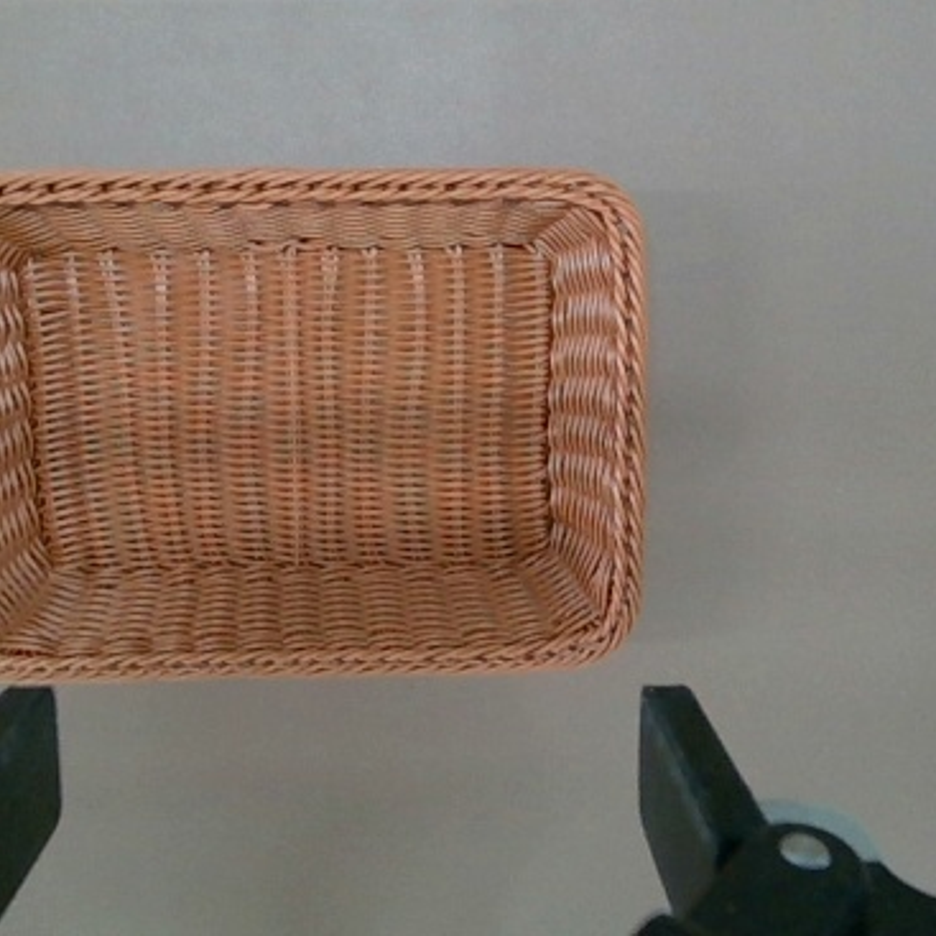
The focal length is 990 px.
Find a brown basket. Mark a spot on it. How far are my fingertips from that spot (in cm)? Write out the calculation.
Where the fingertips would meet: at (351, 708), depth ~ 16.4 cm
Brown basket: at (248, 419), depth ~ 51.5 cm
Ahead = object depth - fingertip depth = 51.5 - 16.4 = 35.1 cm
Right of the fingertips ~ -7.5 cm
Down from the fingertips ~ -1.8 cm
Distance = sqrt(ahead**2 + right**2 + down**2) = sqrt(35.1**2 + (-7.5)**2 + (-1.8)**2) = 35.9 cm
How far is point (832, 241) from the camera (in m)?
0.529
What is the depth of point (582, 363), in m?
0.494
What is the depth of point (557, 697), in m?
0.538
